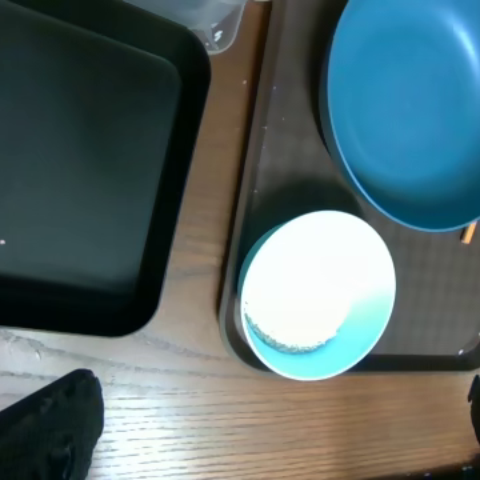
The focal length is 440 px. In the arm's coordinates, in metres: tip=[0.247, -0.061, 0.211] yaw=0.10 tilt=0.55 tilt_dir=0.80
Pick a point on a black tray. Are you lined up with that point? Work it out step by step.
Black tray: at (32, 98)
Spot straight below the gripper: (148, 256)
Offset right in the picture ≈ -0.064 m
Offset up in the picture ≈ 0.097 m
Picture right, in the arm's axes = (cos(yaw), sin(yaw)) = (cos(0.10), sin(0.10)) = (0.995, 0.100)
Picture up, in the arm's axes = (-sin(yaw), cos(yaw)) = (-0.100, 0.995)
Move = offset right × picture right + offset up × picture up = -0.064 × (0.995, 0.100) + 0.097 × (-0.100, 0.995) = (-0.073, 0.090) m
New position = tip + move = (0.247, -0.061) + (-0.073, 0.090) = (0.174, 0.029) m
Length of the move = √((-0.073)² + 0.090²) = 0.116 m
Lined up (within 0.02 m)? 0.116 ≥ 0.02, so no
